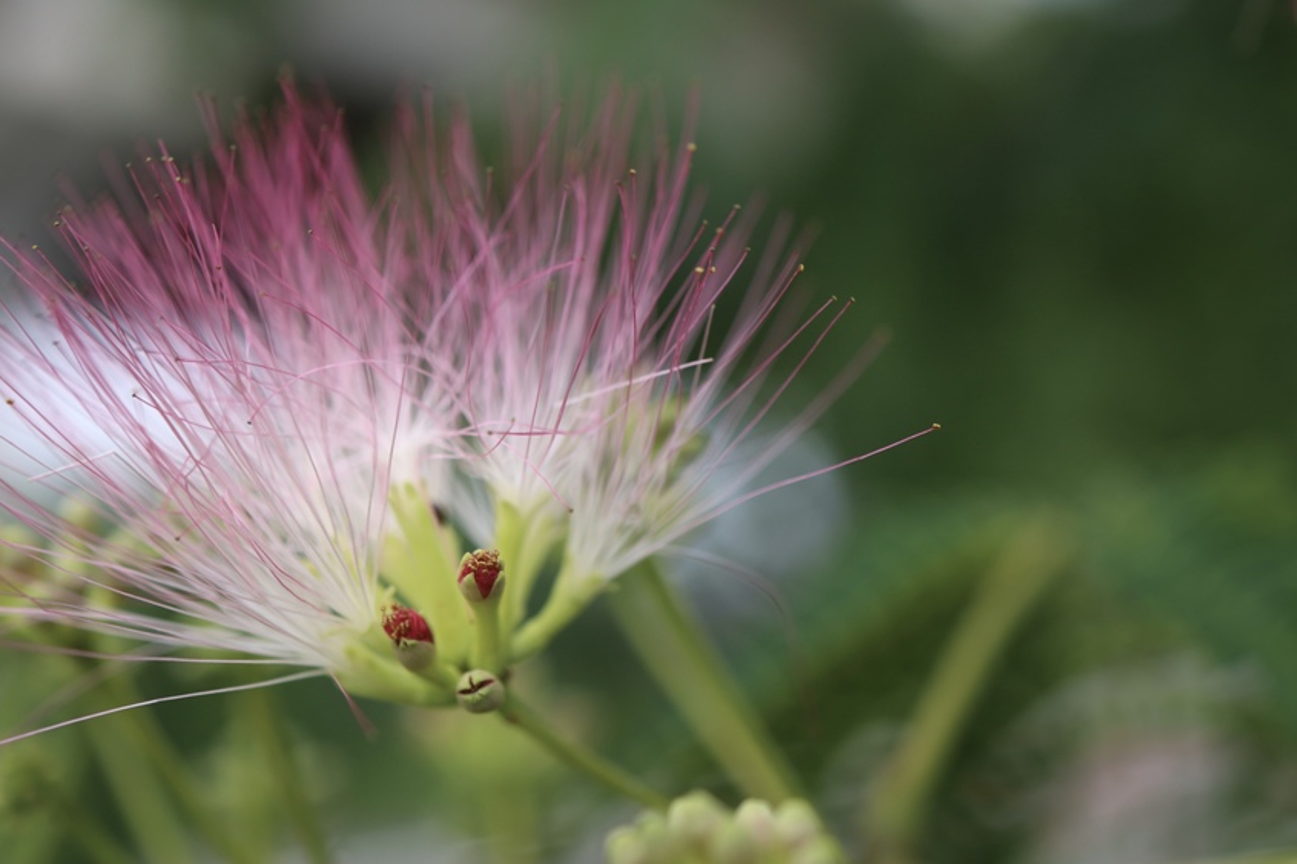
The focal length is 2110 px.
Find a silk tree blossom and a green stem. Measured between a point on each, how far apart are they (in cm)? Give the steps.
Silk tree blossom: pixel (364, 398), depth ≈ 10.6 cm
Green stem: pixel (699, 683), depth ≈ 10.9 cm
Difference in the image plane ≈ 2.3 cm
Depth difference = 10.9 − 10.6 = 0.3 cm
Straight-line distance = √(difference in the image plane² + depth difference²) = √(2.3² + 0.3²) = 2.3 cm
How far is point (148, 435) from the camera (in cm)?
9.6
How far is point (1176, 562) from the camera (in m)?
0.124
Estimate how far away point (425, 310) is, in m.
0.107
